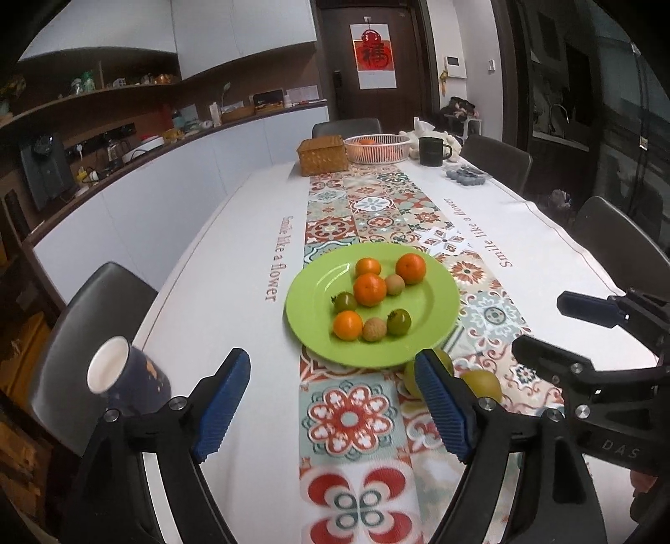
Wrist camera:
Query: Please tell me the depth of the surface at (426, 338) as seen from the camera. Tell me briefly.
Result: In this image, the depth of the surface at (426, 338) is roughly 26cm.
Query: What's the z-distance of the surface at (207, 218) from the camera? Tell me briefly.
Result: The depth of the surface at (207, 218) is 153cm.
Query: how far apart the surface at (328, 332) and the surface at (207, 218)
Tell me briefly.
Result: A string stretched from the surface at (328, 332) to the surface at (207, 218) would measure 157cm.
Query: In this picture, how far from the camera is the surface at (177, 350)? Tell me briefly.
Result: The surface at (177, 350) is at a depth of 32cm.
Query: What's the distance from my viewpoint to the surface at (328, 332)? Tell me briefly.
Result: From the lens, the surface at (328, 332) is about 30cm away.
